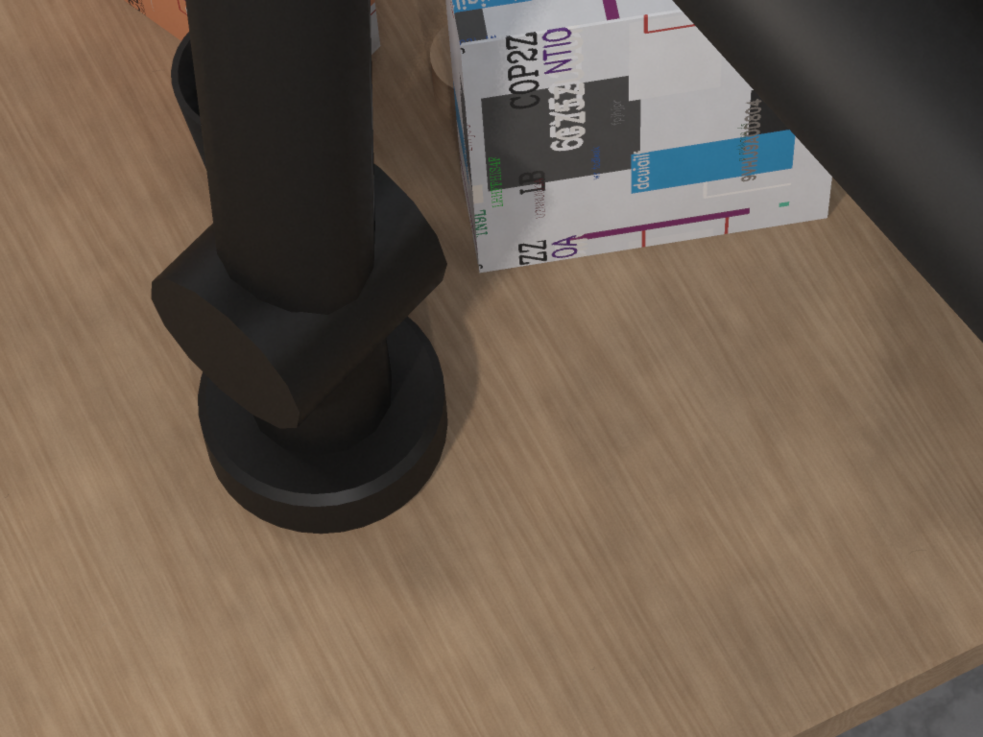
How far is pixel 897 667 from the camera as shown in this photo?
4.160ft

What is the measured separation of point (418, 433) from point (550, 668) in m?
0.116

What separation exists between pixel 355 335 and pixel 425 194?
0.207 meters

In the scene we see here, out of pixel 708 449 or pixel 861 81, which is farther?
pixel 708 449

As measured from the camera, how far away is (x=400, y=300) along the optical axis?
1.207 meters

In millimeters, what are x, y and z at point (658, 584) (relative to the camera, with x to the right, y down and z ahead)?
(72, 93, 1290)

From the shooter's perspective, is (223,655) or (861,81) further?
(223,655)

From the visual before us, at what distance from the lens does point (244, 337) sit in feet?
3.837

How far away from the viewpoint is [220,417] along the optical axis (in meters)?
1.298

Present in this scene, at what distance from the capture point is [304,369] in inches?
46.43

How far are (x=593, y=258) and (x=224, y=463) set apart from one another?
0.661ft

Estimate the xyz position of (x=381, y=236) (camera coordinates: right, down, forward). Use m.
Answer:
(-0.044, -0.052, 1.191)

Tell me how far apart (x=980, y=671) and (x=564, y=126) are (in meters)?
0.875

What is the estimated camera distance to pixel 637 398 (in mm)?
1334

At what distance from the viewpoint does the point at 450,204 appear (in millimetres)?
1386

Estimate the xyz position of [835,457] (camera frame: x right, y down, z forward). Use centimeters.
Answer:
(15.1, 3.9, 131.6)

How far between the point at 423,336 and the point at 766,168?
16.9cm

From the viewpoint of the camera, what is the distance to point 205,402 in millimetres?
1302

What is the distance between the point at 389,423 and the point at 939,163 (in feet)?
1.851

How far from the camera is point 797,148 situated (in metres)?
1.317
